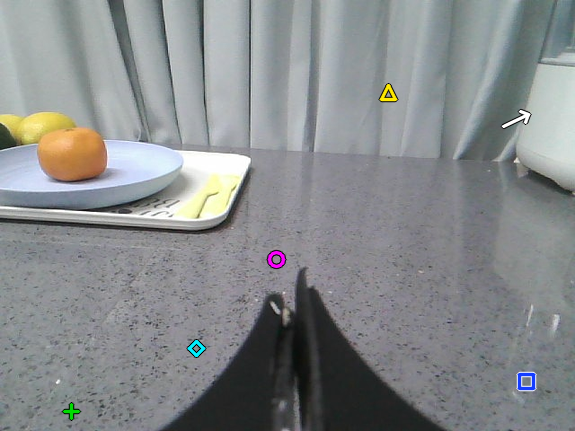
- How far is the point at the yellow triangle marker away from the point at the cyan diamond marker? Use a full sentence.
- From the point at the yellow triangle marker to the point at the cyan diamond marker it is 23.3 in.
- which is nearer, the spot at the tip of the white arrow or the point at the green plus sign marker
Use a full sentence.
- Out of the spot at the tip of the white arrow and the point at the green plus sign marker, closest to the camera is the point at the green plus sign marker.
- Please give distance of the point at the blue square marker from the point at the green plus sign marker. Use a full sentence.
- The distance separating the point at the blue square marker and the point at the green plus sign marker is roughly 9.6 in.
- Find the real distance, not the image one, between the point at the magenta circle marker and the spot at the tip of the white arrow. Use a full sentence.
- From the point at the magenta circle marker to the spot at the tip of the white arrow it is 19.1 in.
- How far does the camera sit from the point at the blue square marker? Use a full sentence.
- The camera's distance to the point at the blue square marker comes out to 10.0 in.
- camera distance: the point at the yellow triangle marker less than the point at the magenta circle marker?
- No
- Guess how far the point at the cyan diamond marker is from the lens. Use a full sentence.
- The point at the cyan diamond marker sits 10.5 in from the camera.
